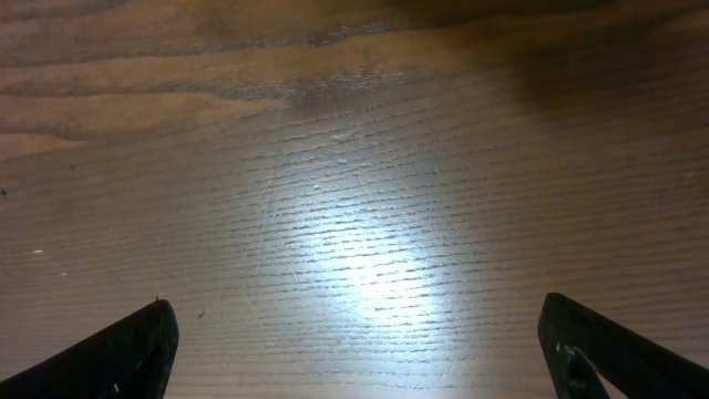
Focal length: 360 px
What distance is the surface at (394,102) from the camera at?
Options: 9.9 centimeters | 4.5 centimeters | 6.7 centimeters | 14.7 centimeters
Answer: 14.7 centimeters
Work out how far the surface at (647,171) is from the camera's viewpoint.
Options: 24.8 centimeters | 14.5 centimeters
Answer: 14.5 centimeters
For this image, determine the depth of the surface at (382,211).
Options: 24.9 centimeters | 16.5 centimeters | 37.5 centimeters
Answer: 16.5 centimeters
Now determine: the surface at (229,93) or the surface at (83,357), which is farther from the camera?
Options: the surface at (83,357) | the surface at (229,93)
Answer: the surface at (229,93)
In this picture, how far from the camera is the surface at (17,151)?
Options: 17.7 centimeters | 5.2 centimeters | 9.6 centimeters | 32.6 centimeters
Answer: 17.7 centimeters
Where along the depth axis is the surface at (578,280), counting from the camera?
Options: 26.4 centimeters | 16.6 centimeters
Answer: 16.6 centimeters
How far do you reckon the surface at (578,280) is from the surface at (382,211)?
Options: 2.4 centimeters | 3.8 centimeters | 9.7 centimeters | 6.1 centimeters
Answer: 9.7 centimeters
